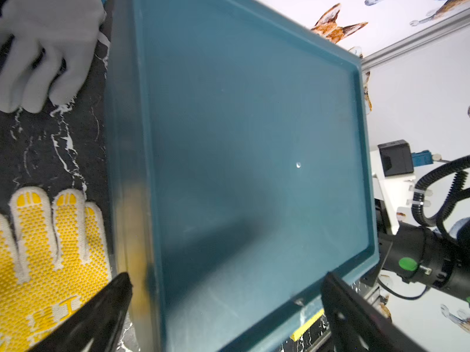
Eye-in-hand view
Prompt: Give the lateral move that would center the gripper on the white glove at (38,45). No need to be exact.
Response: left 204 mm

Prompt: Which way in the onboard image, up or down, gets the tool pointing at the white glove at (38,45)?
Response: up

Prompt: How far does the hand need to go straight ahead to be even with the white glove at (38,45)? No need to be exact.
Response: around 184 mm

